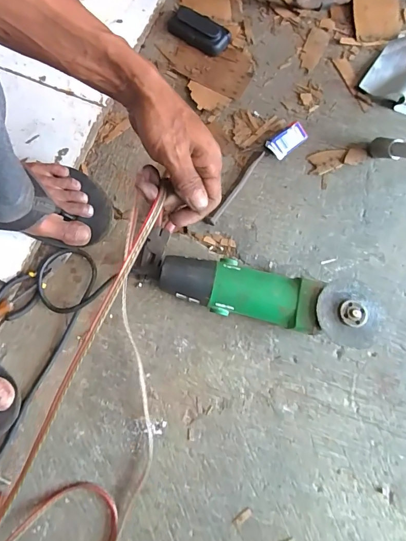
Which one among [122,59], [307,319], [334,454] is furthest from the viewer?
[334,454]

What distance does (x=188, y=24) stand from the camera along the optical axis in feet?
1.837

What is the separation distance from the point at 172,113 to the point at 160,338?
0.314m

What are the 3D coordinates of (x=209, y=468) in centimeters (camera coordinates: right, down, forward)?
(0.4, 23.0, 51.4)

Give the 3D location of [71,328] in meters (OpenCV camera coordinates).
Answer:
(-0.176, 0.072, 0.511)

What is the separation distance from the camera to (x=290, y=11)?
1.971ft

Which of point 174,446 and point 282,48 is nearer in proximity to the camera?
point 174,446

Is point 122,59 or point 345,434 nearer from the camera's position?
point 122,59

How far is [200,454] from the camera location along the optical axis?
51.5 cm

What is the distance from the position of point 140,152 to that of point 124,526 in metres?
0.473

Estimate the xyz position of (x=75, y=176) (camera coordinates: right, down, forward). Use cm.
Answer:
(-18.6, -13.7, 51.9)

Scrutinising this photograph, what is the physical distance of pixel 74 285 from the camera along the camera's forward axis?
52.4 cm

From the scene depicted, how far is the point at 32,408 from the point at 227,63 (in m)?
0.577

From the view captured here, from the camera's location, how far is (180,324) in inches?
20.93

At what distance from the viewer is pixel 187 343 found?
20.85 inches

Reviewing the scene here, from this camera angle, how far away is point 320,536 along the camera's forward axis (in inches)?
20.37

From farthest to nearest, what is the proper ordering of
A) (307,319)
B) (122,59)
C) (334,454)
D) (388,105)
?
1. (388,105)
2. (334,454)
3. (307,319)
4. (122,59)

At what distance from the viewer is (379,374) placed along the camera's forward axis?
0.545m

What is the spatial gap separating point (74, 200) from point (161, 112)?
0.834 feet

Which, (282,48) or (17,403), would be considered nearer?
(17,403)

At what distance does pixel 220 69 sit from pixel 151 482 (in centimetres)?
58.8

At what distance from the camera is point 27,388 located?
1.676 feet

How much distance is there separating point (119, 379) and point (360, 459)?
311 millimetres
